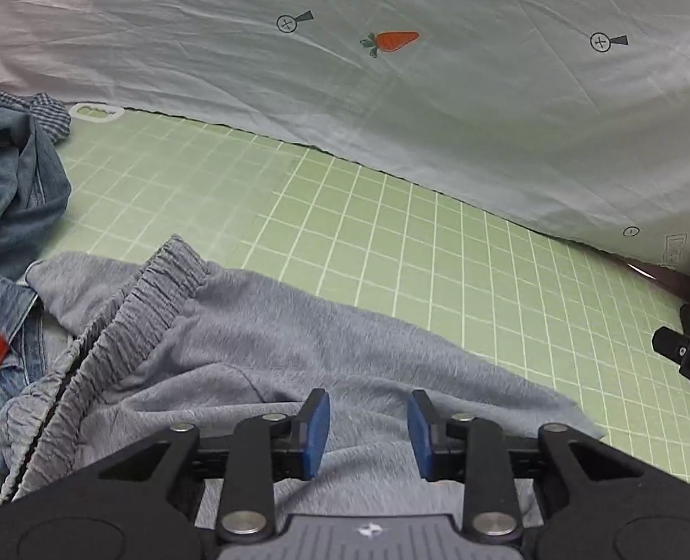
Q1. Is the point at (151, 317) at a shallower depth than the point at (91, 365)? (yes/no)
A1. No

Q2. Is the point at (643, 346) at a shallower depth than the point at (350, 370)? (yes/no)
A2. No

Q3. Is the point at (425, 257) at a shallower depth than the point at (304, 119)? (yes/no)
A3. Yes

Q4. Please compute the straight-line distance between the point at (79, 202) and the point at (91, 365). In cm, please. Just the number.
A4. 24.0

